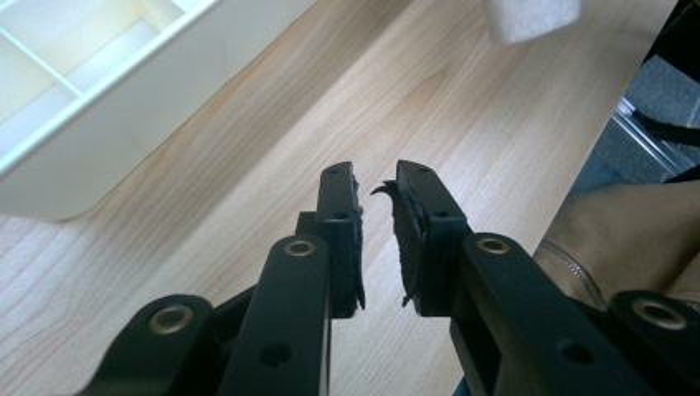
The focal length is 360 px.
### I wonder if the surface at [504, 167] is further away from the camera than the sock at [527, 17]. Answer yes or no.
yes

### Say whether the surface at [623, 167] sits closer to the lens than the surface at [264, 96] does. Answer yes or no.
no

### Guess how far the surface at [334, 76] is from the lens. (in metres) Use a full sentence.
Measured from the camera, the surface at [334, 76] is 0.224 meters away.

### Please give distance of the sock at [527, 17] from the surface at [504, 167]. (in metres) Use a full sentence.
Between the sock at [527, 17] and the surface at [504, 167], the distance is 0.098 meters.

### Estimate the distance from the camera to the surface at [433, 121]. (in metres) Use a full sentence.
As far as I can tell, the surface at [433, 121] is 0.234 meters from the camera.

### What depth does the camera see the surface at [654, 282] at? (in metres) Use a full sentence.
The surface at [654, 282] lies at roughly 0.254 meters from the camera.

